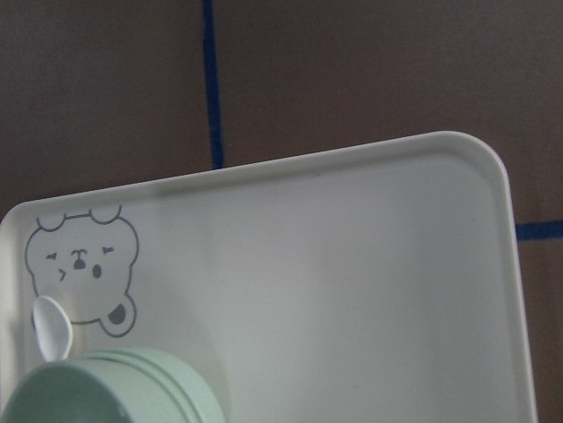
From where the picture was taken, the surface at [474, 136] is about 9.6 inches away.
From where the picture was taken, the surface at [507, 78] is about 9.5 inches away.
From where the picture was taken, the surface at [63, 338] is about 12.5 inches away.
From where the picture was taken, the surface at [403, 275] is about 9.8 inches away.
